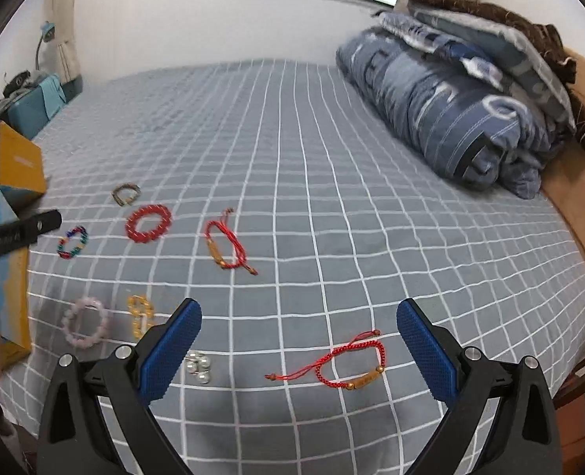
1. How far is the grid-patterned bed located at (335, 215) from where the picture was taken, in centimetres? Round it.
It's about 34 centimetres away.
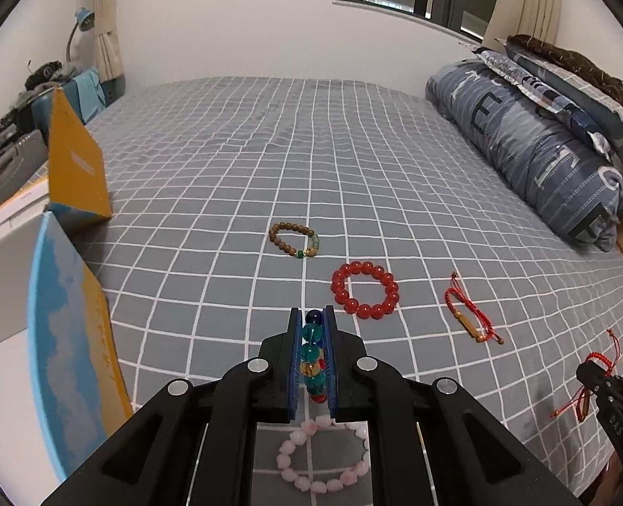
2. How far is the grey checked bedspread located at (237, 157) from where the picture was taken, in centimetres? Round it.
It's about 47 centimetres away.
